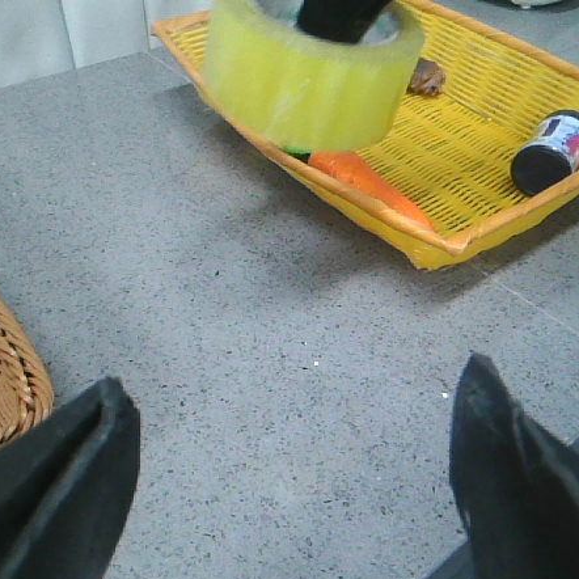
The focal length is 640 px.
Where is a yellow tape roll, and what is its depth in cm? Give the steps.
Location: (309, 92)
Endpoints: (203, 72), (407, 80)
Apparent size = √((407 - 203)² + (80 - 72)²) = 204 px
True size ≈ 10.0 cm
Distance = focal length · true size / apparent size = 640 · 10.0 / 204 = 31.4 cm
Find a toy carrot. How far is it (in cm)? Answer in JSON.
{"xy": [347, 167], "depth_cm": 50.0}
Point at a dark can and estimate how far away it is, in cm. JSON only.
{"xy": [562, 143], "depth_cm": 50.3}
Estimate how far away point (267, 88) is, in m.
0.294
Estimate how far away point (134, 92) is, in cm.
67.8
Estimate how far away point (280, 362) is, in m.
0.402
